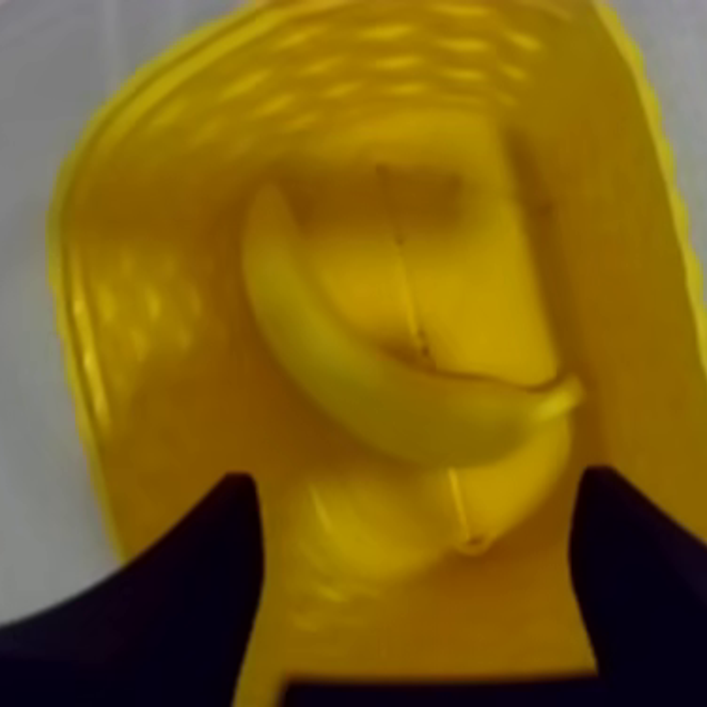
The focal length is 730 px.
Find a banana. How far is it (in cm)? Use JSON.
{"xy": [439, 418], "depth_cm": 29.8}
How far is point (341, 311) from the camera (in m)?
0.311
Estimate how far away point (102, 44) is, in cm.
33.5
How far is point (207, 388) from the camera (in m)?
0.282
